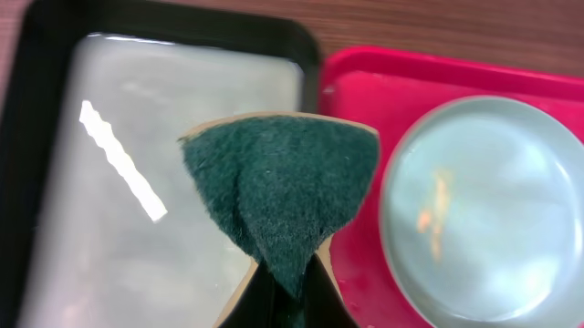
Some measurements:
Query: Hey, which is nearer the camera, pixel 277,33 or pixel 474,141?
Result: pixel 277,33
Query: If I'm looking through this camera, how far away is pixel 216,48?
Result: roughly 22.9 cm
Query: What is the distance between the camera and pixel 385,182?
Result: roughly 23.0 cm
Query: How far does pixel 385,182 sit from pixel 474,141?
Result: roughly 8.4 cm
